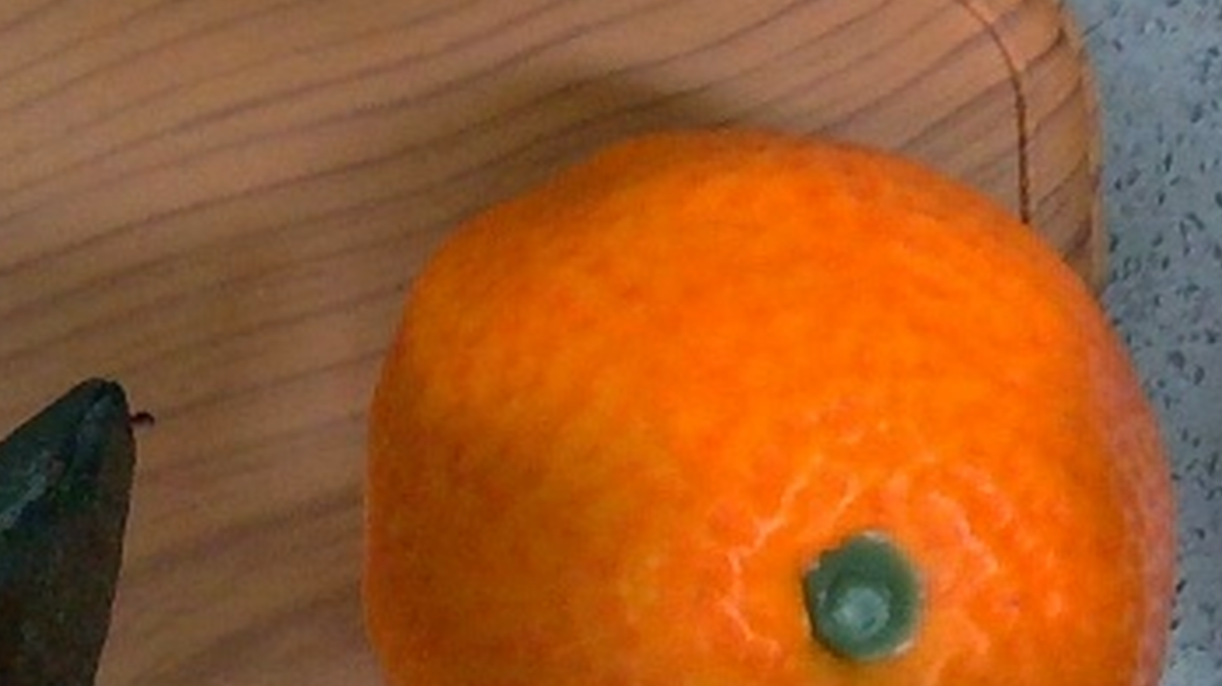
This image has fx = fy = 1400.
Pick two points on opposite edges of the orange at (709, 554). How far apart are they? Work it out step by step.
Physical size ≈ 6.1 cm
Opposite edges: (365, 554), (1150, 554)
Apparent size = 1150 - 365 = 785 px
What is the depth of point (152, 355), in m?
0.161
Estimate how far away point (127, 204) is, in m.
0.163
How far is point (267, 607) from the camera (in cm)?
15.9
